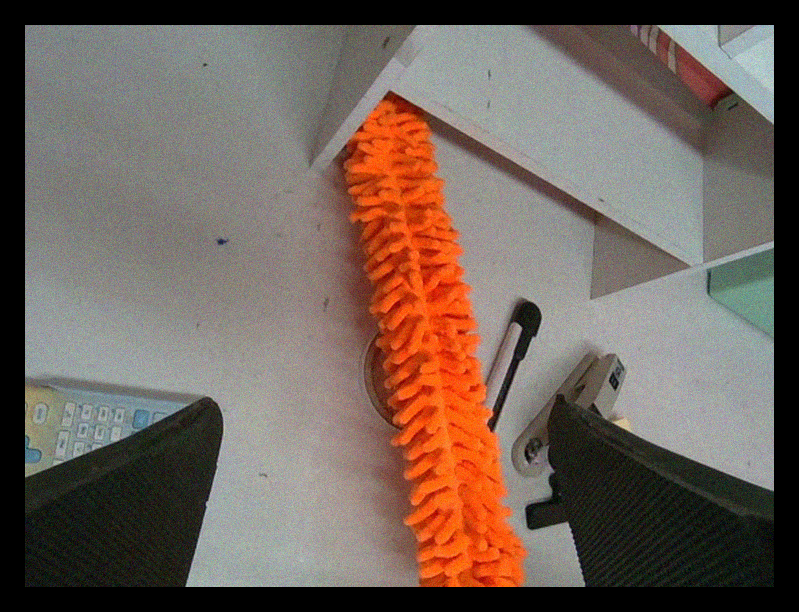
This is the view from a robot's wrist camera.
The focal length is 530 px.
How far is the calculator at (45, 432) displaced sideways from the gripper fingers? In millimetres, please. left 191
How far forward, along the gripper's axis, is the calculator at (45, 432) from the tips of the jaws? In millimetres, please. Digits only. 69
